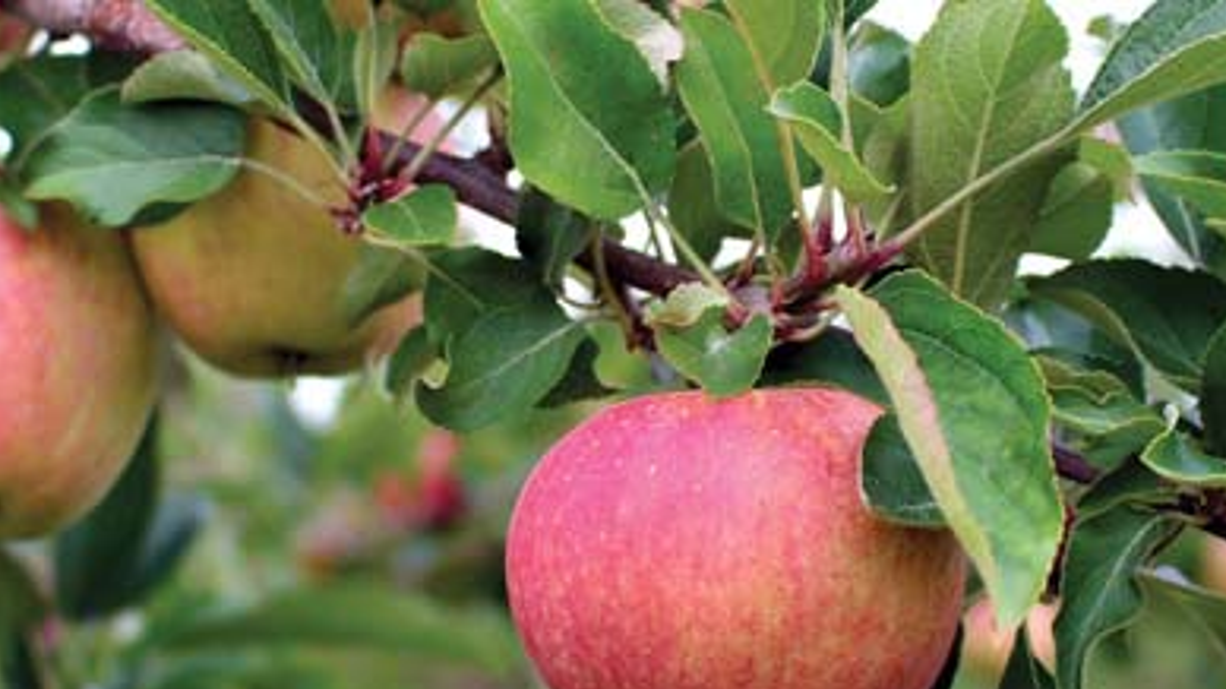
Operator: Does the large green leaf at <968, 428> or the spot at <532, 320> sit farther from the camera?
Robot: The spot at <532, 320>.
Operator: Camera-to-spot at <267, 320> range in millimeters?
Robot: 687 mm.
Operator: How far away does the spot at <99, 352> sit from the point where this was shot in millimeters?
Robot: 702 mm.
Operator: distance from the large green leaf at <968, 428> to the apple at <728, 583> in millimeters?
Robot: 54 mm.
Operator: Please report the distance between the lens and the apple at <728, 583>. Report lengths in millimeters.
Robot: 549 mm.
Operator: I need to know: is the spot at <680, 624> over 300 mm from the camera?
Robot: Yes.
